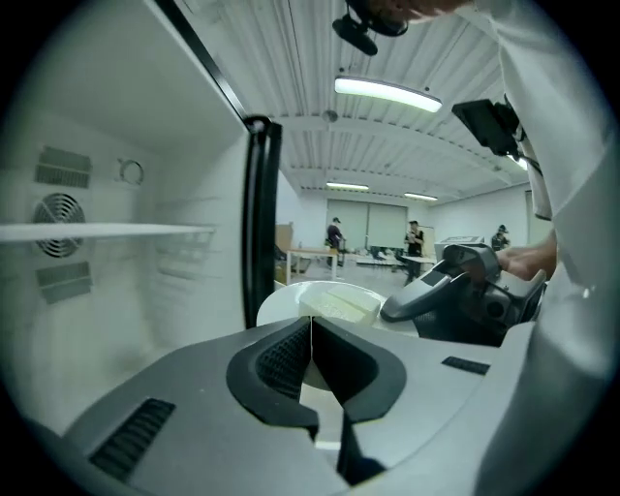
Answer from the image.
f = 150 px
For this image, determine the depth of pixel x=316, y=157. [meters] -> 4.600 m
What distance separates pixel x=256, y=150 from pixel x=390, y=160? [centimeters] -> 554.3 cm
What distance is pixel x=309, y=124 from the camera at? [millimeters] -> 2716 mm
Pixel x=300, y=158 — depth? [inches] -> 186.1 in
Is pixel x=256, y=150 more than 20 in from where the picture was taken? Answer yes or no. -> no
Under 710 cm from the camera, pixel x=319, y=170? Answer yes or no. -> yes
